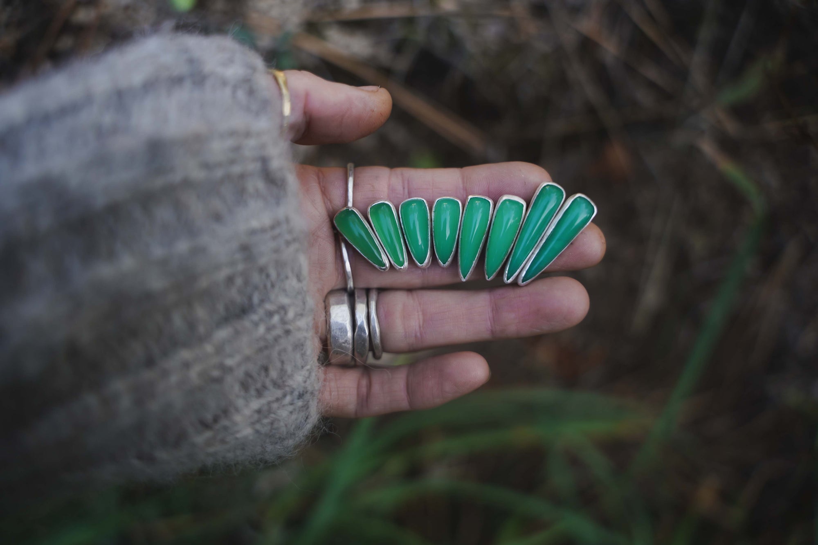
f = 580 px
Looking through the camera, the gold band ring at (284, 98) is about 15.7 cm away.
Looking through the camera, the silver ring at (338, 327) is about 16.8 cm away.
In the real world, the longest dimension of the silver ring at (338, 327) is about 2.2 cm.
